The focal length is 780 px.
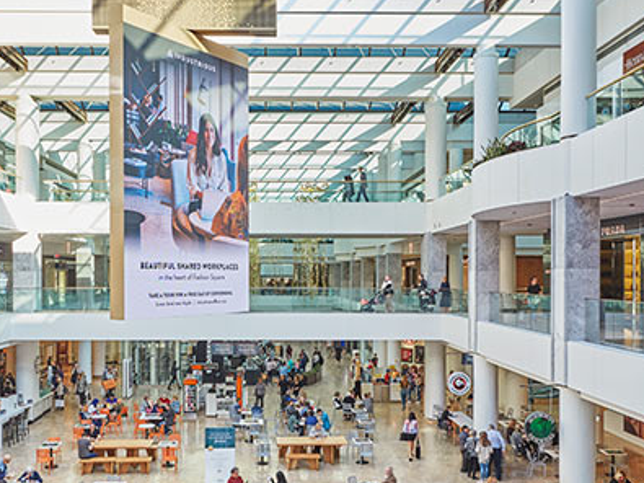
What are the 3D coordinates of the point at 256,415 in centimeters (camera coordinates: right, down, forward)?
(-184, 483, 2147)

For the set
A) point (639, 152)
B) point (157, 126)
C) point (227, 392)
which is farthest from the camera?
point (227, 392)

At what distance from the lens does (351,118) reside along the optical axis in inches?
1213

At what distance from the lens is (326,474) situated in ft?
57.2

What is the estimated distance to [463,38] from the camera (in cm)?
2011

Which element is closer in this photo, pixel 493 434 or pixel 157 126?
pixel 157 126

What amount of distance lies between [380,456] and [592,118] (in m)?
9.83

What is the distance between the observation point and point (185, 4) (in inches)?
269

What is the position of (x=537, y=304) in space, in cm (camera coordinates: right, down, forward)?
(417, 123, 1544)

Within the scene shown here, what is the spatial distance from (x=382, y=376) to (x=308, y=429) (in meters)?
9.93

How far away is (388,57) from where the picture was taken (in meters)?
23.5

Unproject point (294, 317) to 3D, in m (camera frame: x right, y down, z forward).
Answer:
(-0.84, 2.22, 22.66)

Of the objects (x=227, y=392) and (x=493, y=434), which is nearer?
(x=493, y=434)

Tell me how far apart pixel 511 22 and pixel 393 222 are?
7397 mm

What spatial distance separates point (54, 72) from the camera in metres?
23.7

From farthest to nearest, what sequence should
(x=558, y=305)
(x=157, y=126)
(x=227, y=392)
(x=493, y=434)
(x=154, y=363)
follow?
(x=154, y=363) > (x=227, y=392) > (x=493, y=434) > (x=558, y=305) > (x=157, y=126)

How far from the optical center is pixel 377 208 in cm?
2507

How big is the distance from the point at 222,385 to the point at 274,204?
6.35 m

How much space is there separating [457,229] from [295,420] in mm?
6866

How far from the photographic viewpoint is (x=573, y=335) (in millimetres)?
13718

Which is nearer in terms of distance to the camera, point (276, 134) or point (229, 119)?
point (229, 119)

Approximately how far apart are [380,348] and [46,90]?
1934 cm

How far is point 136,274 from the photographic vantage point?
646 cm
